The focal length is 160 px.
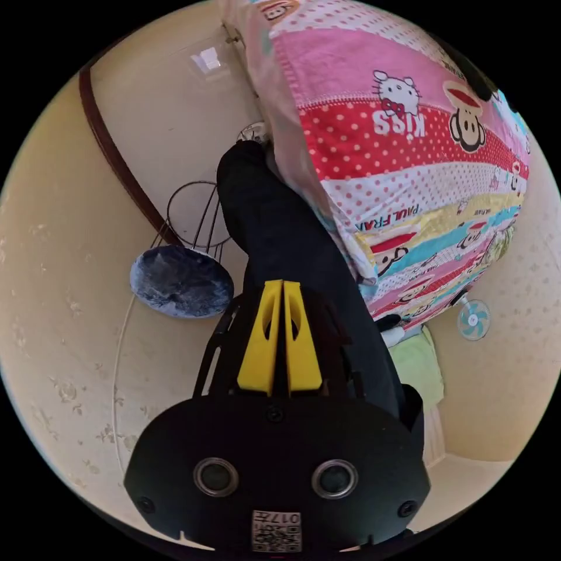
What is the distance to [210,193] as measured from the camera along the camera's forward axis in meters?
0.574

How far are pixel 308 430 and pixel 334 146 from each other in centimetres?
23.1

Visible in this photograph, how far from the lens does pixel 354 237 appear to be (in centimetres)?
24.0

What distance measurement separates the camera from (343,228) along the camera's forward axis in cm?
22.5

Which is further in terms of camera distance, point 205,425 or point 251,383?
point 251,383

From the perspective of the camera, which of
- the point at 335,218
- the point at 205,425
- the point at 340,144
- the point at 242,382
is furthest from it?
the point at 335,218

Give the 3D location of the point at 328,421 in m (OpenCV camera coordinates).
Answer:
(0.015, 0.046, 0.044)

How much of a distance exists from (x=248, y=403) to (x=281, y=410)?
1.2 centimetres

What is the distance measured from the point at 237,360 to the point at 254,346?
11 millimetres

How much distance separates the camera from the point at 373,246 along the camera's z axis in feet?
0.890

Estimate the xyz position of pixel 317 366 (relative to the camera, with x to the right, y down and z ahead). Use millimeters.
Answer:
(15, 36, 68)

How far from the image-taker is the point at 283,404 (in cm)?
4.9

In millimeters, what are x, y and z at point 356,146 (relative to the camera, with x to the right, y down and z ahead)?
(85, -161, 138)

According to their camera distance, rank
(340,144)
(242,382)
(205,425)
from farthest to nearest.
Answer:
(340,144) > (242,382) > (205,425)

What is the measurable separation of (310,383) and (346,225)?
8.72 inches

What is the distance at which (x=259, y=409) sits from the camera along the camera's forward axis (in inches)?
1.87

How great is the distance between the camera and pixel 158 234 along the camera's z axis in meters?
0.574

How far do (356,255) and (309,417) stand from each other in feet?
0.844

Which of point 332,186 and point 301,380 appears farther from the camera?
point 332,186

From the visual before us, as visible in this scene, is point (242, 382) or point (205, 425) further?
point (242, 382)

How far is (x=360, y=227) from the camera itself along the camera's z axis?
22.8 cm

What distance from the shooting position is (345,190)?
0.182m

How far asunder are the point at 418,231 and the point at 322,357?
357mm
